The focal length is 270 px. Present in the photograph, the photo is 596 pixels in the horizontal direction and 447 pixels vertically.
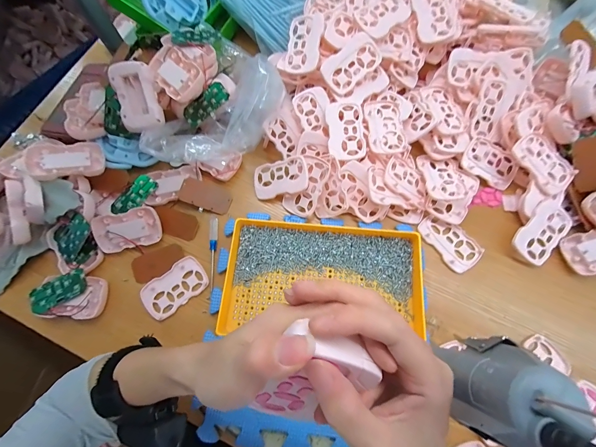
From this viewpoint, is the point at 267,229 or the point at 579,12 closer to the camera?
the point at 267,229

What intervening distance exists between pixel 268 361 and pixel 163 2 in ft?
1.845

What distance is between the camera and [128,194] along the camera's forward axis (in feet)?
1.348

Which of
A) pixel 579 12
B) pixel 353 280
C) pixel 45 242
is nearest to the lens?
pixel 353 280

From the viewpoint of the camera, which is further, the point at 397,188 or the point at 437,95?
the point at 437,95

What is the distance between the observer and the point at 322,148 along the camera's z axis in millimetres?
412

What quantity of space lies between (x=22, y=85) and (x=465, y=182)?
1.364 m

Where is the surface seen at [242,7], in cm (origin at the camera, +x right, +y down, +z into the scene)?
(-9.5, -37.5, 47.6)

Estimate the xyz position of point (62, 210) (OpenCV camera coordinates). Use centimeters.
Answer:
(-31.8, -1.7, 37.0)

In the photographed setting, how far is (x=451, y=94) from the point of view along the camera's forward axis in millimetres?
433

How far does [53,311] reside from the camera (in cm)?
36.3

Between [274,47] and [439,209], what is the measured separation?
0.385 meters

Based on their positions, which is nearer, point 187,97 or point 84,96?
point 187,97

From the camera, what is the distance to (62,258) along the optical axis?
385mm

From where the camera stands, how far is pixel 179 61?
0.384 metres

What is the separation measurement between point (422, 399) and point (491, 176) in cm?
39.7

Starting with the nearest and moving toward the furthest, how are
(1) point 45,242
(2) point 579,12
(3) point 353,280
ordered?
1. (3) point 353,280
2. (1) point 45,242
3. (2) point 579,12

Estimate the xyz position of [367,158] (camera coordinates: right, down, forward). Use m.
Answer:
(0.103, -0.096, 0.408)

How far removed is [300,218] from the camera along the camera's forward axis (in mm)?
407

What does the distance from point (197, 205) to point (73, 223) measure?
0.163 m

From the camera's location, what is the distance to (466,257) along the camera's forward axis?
1.275 feet

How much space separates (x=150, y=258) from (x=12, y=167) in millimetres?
257

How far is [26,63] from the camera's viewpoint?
983mm
